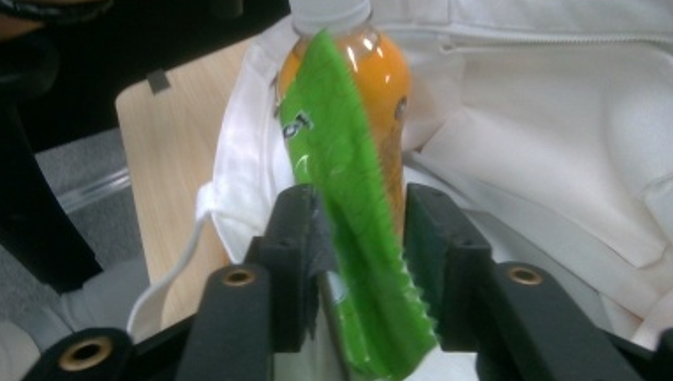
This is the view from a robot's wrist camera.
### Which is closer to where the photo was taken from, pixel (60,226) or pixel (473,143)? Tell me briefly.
Pixel (473,143), it seems.

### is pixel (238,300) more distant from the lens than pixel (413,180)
No.

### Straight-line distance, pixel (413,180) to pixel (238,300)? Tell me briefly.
Close to 22.2 centimetres.

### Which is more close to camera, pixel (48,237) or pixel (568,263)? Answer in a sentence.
It looks like pixel (568,263) is nearer.

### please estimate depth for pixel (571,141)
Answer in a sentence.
The camera is 23.7 centimetres from pixel (571,141).

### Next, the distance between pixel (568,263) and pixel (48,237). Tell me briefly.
44.1 centimetres or so.

